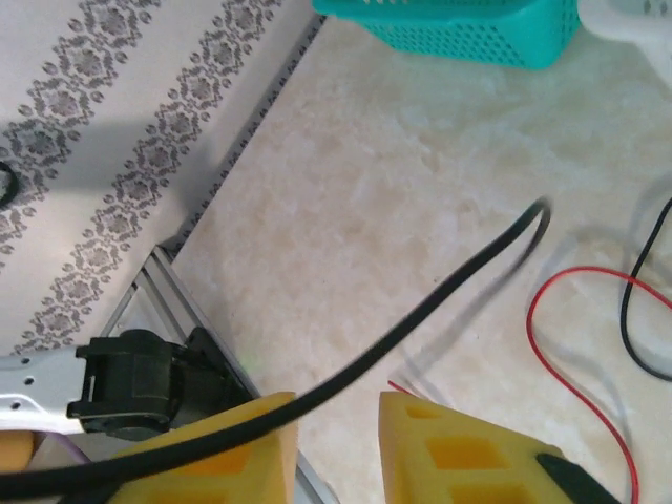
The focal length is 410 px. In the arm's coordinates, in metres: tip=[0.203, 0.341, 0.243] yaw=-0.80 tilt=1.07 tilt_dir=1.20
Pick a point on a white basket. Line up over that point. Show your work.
White basket: pixel (637, 21)
Where the gripper would land: (559, 444)
Offset right in the image ≈ 0.103 m
Offset up in the image ≈ 0.191 m
Image right, in the arm's axes = (cos(yaw), sin(yaw)) = (cos(-0.80), sin(-0.80)) = (0.697, -0.717)
Image up, in the arm's axes = (-sin(yaw), cos(yaw)) = (0.717, 0.697)
Move = offset right × image right + offset up × image up = 0.103 × (0.697, -0.717) + 0.191 × (0.717, 0.697) = (0.209, 0.059) m
Target = tip + move = (0.203, 0.341) + (0.209, 0.059) = (0.412, 0.400) m
Length of the move = √(0.209² + 0.059²) = 0.217 m
Already lined up (within 0.02 m)? 0.217 ≥ 0.02, so no
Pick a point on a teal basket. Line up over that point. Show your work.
Teal basket: pixel (526, 34)
Where the gripper would land: (559, 444)
Offset right in the image ≈ 0.056 m (as if seen from straight overhead; perspective puts the point's pixel left of the landing spot)
Offset up in the image ≈ 0.261 m
Image right, in the arm's axes = (cos(yaw), sin(yaw)) = (cos(-0.80), sin(-0.80)) = (0.697, -0.717)
Image up, in the arm's axes = (-sin(yaw), cos(yaw)) = (0.717, 0.697)
Move = offset right × image right + offset up × image up = 0.056 × (0.697, -0.717) + 0.261 × (0.717, 0.697) = (0.226, 0.142) m
Target = tip + move = (0.203, 0.341) + (0.226, 0.142) = (0.429, 0.483) m
Length of the move = √(0.226² + 0.142²) = 0.267 m
Already lined up (within 0.02 m)? 0.267 ≥ 0.02, so no
